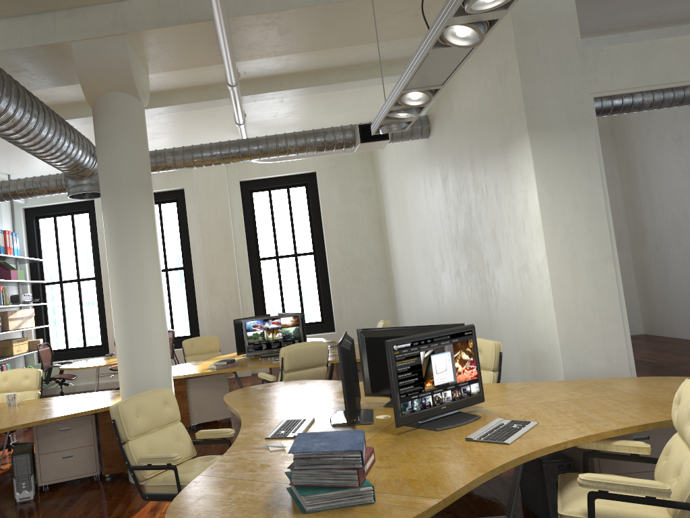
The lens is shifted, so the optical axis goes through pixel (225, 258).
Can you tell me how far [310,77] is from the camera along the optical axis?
8.02 m

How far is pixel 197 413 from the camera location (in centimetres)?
760

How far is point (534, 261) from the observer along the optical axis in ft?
17.4

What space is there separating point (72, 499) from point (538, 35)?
18.9 feet

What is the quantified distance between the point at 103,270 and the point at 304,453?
10327 millimetres

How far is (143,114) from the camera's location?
234 inches

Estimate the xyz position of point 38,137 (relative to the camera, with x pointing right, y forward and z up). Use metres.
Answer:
(-1.82, 5.79, 1.18)

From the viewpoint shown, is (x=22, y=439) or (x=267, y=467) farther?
(x=22, y=439)

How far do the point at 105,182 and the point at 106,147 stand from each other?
336 millimetres

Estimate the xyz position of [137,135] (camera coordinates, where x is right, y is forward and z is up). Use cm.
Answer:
(-85, 580, 119)

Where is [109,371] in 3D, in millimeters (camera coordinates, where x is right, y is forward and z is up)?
(-2392, 12309, -2311)

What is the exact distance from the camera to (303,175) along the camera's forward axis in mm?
12393

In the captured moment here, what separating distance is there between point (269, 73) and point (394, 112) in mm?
3568

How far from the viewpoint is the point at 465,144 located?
6.70 m

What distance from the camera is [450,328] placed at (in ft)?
13.4

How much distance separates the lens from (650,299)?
11220 mm

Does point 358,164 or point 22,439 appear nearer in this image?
point 22,439

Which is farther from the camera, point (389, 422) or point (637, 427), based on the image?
point (389, 422)

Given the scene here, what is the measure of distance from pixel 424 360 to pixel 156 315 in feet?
9.14

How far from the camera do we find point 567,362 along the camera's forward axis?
5.03 metres

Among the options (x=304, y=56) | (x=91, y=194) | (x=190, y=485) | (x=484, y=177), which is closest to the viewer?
(x=190, y=485)

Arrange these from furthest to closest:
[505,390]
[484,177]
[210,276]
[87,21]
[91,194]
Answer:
[210,276]
[91,194]
[484,177]
[87,21]
[505,390]

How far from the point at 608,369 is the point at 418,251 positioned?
4513 mm
